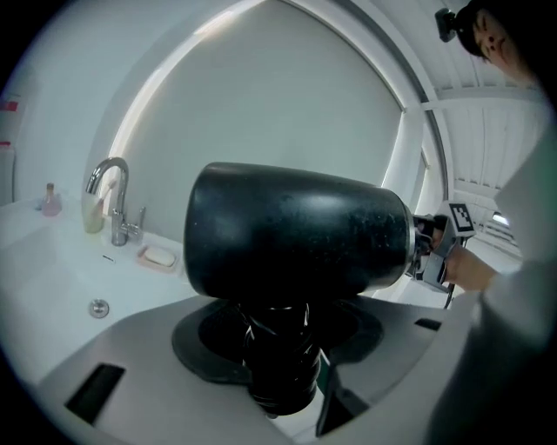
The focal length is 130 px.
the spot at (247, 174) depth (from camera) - 72 millimetres
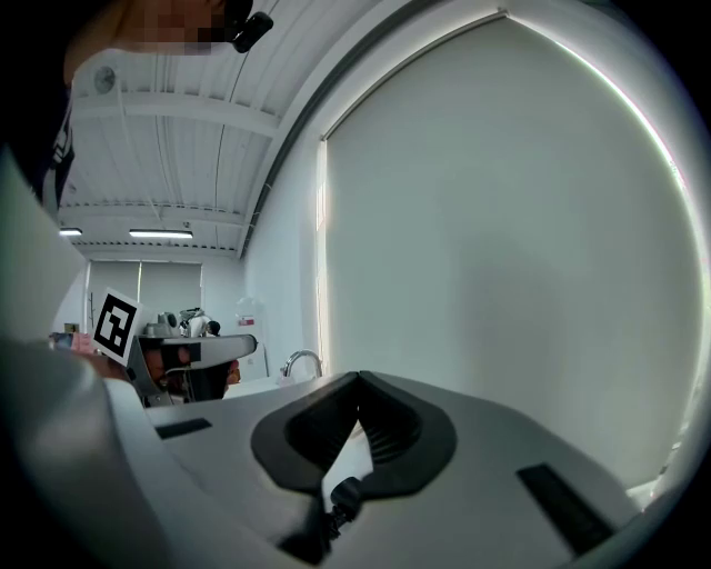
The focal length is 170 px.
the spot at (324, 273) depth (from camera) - 980 millimetres
